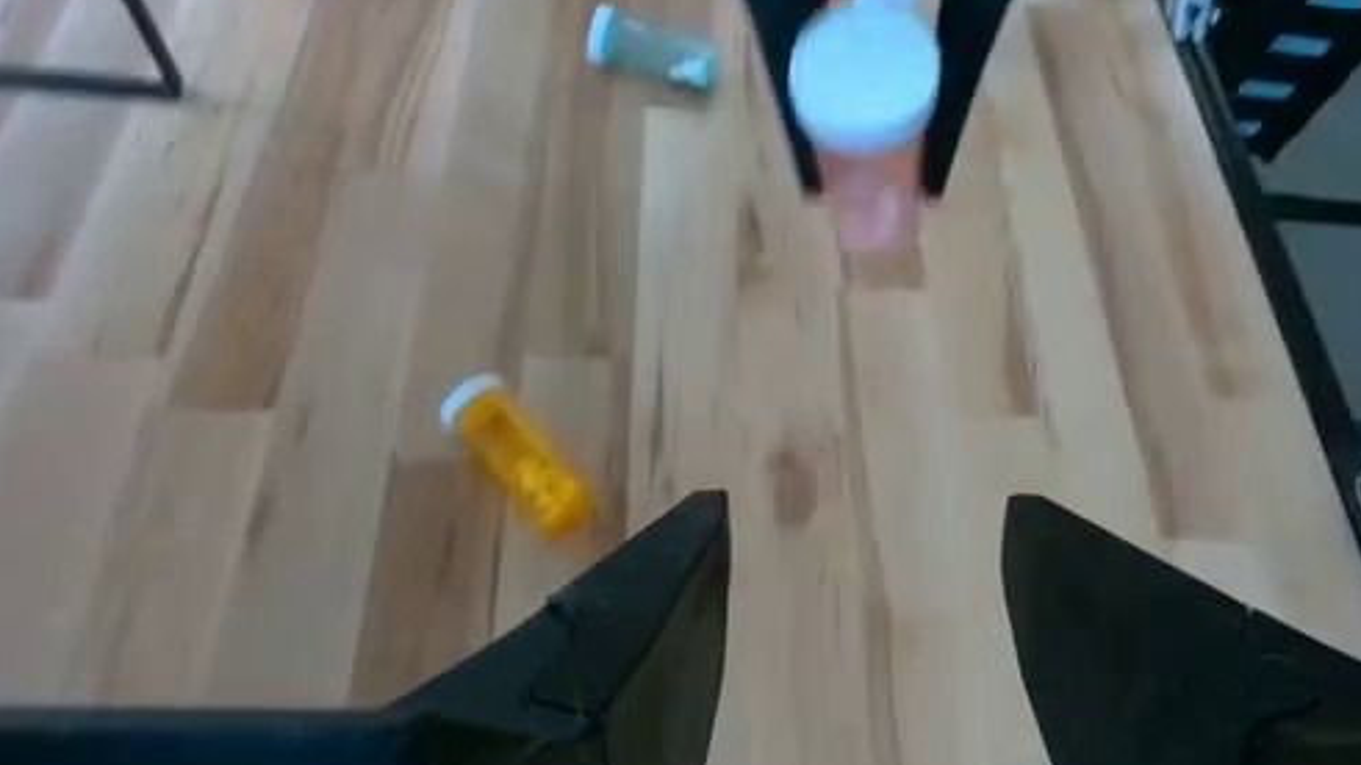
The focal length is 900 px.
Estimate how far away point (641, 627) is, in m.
0.070
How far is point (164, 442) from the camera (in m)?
0.318
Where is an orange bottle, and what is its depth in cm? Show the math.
Position in the image: (522, 455)
Endpoints: (457, 386), (583, 530)
Apparent span = sqrt((583 - 457)**2 + (530 - 386)**2) = 191 px
Real span ~ 6.9 cm
Depth = focal length * real span / apparent span = 900 * 6.9 / 191 = 32.5 cm
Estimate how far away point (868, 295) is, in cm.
40.5
